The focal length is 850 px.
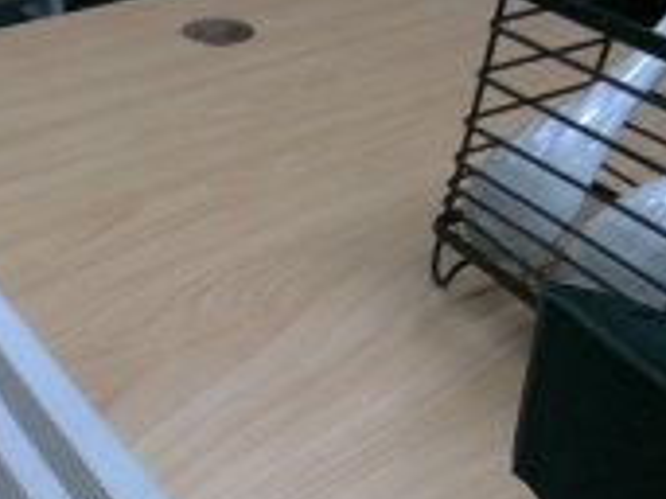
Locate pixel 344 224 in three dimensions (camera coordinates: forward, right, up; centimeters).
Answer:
(40.4, 0.3, 1.1)

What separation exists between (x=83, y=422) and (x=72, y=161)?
18.5cm

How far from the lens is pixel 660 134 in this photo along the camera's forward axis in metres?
0.525

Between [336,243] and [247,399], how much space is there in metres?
0.108

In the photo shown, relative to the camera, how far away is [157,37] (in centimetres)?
56.5

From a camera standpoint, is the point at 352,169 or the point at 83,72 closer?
the point at 352,169

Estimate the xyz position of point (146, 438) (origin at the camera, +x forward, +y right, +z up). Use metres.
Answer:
(0.280, -0.064, -0.064)

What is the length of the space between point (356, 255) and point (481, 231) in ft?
0.221

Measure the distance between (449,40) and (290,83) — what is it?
130mm

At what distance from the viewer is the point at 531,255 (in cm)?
32.1

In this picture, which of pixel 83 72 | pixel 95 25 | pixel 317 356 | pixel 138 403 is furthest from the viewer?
pixel 95 25

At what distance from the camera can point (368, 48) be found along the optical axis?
1.884 feet

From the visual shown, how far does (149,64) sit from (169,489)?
1.100 feet

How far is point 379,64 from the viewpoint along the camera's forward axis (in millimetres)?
556

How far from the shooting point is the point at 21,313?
12.72 inches

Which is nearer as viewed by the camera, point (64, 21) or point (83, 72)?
point (83, 72)

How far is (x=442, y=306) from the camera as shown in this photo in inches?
14.21

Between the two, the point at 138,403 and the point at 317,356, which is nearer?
the point at 138,403

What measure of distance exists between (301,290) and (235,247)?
4.1 cm

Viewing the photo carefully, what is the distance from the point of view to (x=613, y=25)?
266 mm

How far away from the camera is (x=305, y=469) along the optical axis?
0.917 ft

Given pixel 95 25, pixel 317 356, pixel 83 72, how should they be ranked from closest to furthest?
pixel 317 356 < pixel 83 72 < pixel 95 25

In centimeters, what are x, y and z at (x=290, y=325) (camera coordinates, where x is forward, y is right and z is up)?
(33.8, -1.8, -3.0)
